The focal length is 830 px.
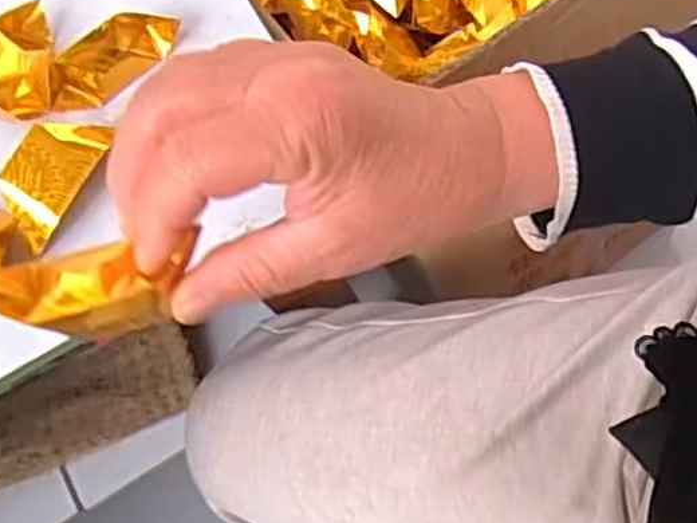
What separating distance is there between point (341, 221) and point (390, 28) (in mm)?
241

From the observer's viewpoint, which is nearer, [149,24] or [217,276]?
[217,276]

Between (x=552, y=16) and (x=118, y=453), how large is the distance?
1.356ft

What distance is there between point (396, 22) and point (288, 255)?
248 mm

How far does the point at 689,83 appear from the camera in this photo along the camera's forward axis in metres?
0.31

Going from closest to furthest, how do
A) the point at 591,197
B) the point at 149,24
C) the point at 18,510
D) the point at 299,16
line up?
the point at 591,197
the point at 149,24
the point at 299,16
the point at 18,510

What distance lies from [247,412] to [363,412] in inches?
2.69

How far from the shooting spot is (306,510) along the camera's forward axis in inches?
19.26

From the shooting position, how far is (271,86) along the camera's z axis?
0.27 m

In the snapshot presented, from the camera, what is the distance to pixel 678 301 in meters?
0.44

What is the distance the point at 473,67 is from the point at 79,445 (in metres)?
0.38

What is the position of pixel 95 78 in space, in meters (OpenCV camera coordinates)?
(-0.121, -0.092, 0.444)

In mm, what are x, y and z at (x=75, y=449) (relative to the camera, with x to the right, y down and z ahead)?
(-176, 126, 616)

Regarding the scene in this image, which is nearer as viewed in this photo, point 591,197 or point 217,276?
point 217,276

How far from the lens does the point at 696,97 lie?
31.0 cm

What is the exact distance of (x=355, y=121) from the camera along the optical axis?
10.49 inches

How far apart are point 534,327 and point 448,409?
67 millimetres

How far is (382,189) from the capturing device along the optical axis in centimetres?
27.6

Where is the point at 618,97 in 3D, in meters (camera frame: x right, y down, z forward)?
(0.112, -0.068, 0.328)

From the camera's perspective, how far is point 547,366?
44.4 cm

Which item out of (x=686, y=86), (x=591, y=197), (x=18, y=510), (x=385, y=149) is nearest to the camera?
(x=385, y=149)

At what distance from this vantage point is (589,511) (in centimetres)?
43.8

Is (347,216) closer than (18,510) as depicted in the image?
Yes
